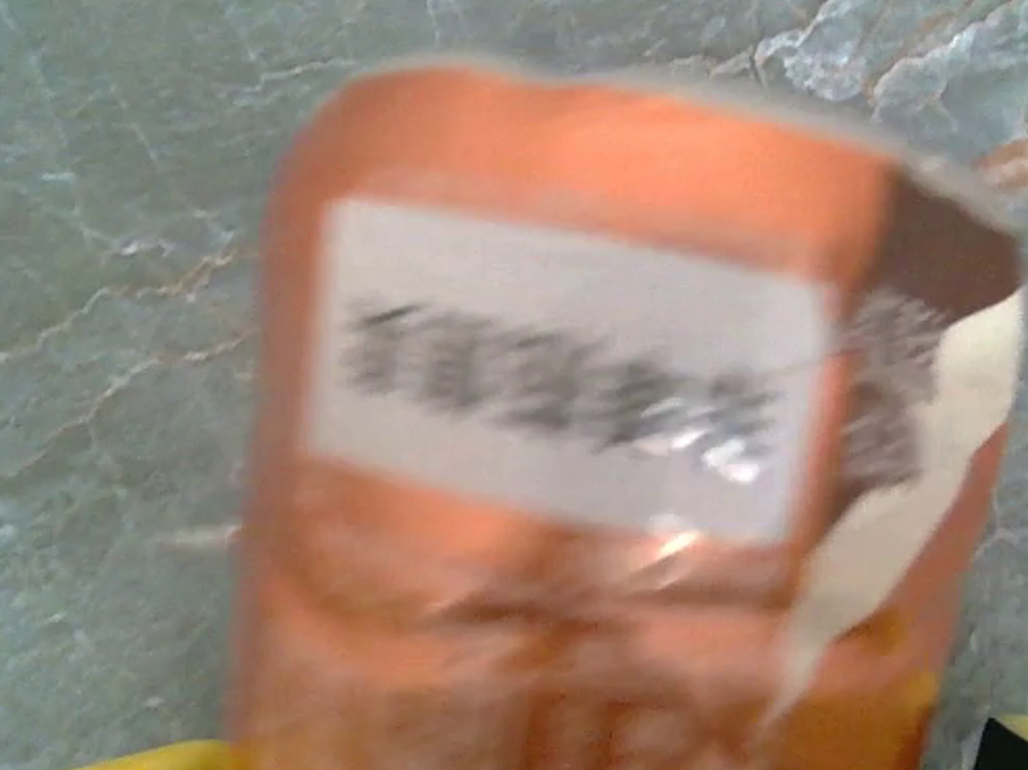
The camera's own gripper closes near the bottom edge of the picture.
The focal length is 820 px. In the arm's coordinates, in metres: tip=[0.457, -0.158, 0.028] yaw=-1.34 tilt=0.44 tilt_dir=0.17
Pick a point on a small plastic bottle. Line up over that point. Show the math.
Small plastic bottle: pixel (589, 560)
Going straight down, the gripper lands at: (608, 760)
Gap right in the picture ≈ -0.002 m
Gap up in the picture ≈ 0.025 m
Picture right, in the arm's axes = (cos(yaw), sin(yaw)) = (cos(-1.34), sin(-1.34)) = (0.229, -0.973)
Picture up, in the arm's axes = (-sin(yaw), cos(yaw)) = (0.973, 0.229)
Move = gap right × picture right + gap up × picture up = -0.002 × (0.229, -0.973) + 0.025 × (0.973, 0.229) = (0.024, 0.008) m
Goal = tip + move = (0.457, -0.158) + (0.024, 0.008) = (0.481, -0.150) m
Length of the move = √(0.024² + 0.008²) = 0.025 m
Lined up to begin with (within 0.02 m)? 0.025 ≥ 0.02, so no
